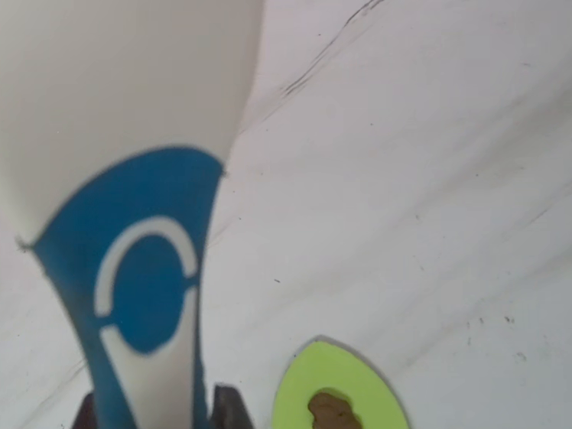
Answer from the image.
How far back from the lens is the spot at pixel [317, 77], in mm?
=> Estimated at 385 mm.
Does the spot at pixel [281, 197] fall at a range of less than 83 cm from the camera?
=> yes
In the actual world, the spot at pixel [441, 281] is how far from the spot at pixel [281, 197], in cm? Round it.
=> The distance is about 11 cm.
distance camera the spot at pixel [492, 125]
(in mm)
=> Maybe 349 mm.
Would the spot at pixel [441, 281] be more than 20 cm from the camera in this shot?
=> yes
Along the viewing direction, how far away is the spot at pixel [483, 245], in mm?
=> Close to 334 mm.
